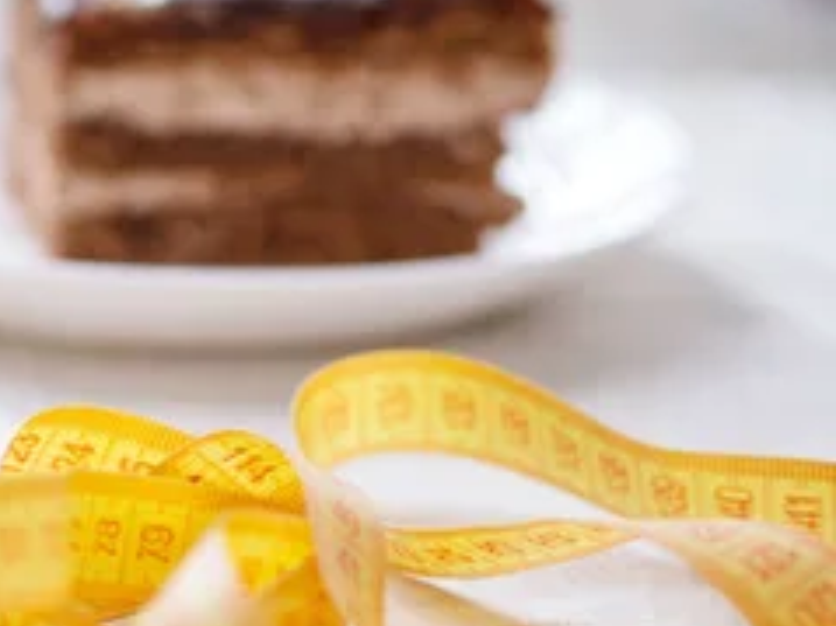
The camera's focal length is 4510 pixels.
**Question:** closer one? the spot at [634, 561] / the spot at [393, 103]
**Answer:** The spot at [634, 561]

**Question:** Say the depth of the slice of chocolate cake at [257, 96]. No need to be exact.
**Answer:** Around 869 millimetres

**Question:** Which has the larger distance to the camera, the spot at [323, 148] or the spot at [334, 410]?
**Answer:** The spot at [323, 148]

**Question:** Checking: how far is the slice of chocolate cake at [257, 96] from the spot at [323, 148]? No need to be exact.
**Answer:** Around 18 millimetres

**Question:** Please determine how far apart the spot at [393, 103] and the spot at [634, 561] are. No need to be exact.
**Answer:** Around 191 millimetres

